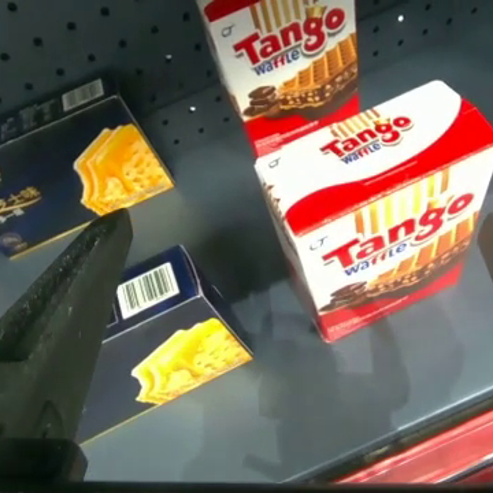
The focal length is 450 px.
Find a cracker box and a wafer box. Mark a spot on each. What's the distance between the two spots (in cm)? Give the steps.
Cracker box: at (374, 185), depth ≈ 18.6 cm
Wafer box: at (55, 165), depth ≈ 33.4 cm
Difference in the image plane ≈ 20.7 cm
Depth difference = 33.4 − 18.6 = 14.8 cm
Total distance = √(difference in the image plane² + depth difference²) = √(20.7² + 14.8²) = 25.4 cm
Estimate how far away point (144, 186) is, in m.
0.386
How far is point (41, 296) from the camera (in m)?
0.090
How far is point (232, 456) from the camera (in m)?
0.280
